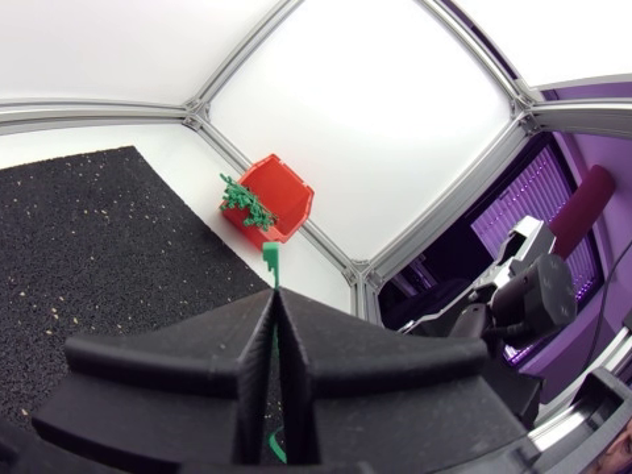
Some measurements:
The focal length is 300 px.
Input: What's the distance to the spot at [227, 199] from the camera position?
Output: 0.428m
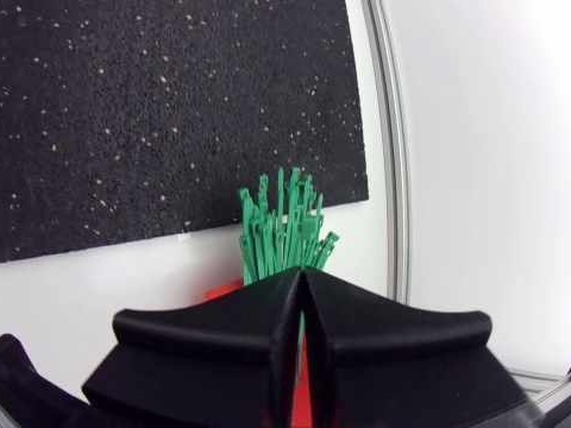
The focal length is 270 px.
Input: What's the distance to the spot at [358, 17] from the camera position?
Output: 0.448m
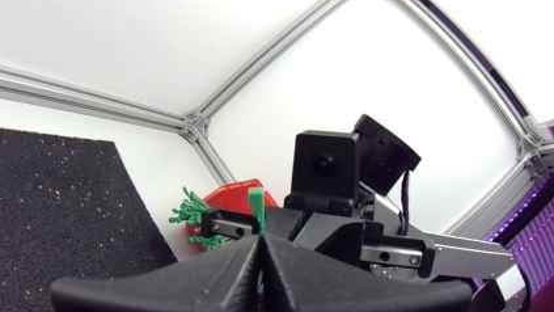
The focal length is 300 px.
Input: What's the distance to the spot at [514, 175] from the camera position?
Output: 0.603m
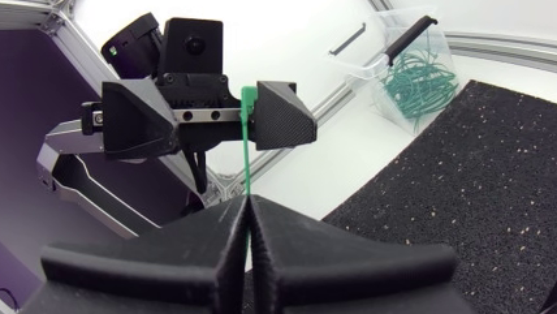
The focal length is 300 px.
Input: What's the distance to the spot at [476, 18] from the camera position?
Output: 0.474m
